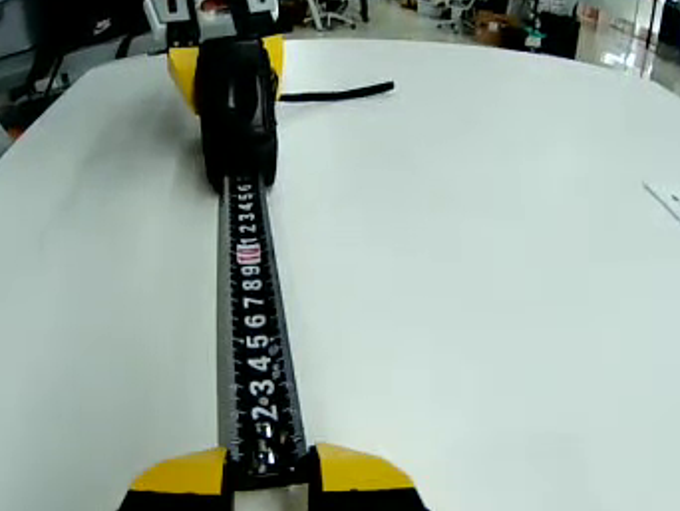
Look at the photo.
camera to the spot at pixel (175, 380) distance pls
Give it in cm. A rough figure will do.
15
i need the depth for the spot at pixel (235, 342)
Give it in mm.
149
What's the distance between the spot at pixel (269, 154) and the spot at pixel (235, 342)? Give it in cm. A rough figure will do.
12
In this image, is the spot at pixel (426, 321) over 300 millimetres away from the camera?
no
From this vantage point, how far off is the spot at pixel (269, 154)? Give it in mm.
229
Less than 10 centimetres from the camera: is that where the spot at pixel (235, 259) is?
no
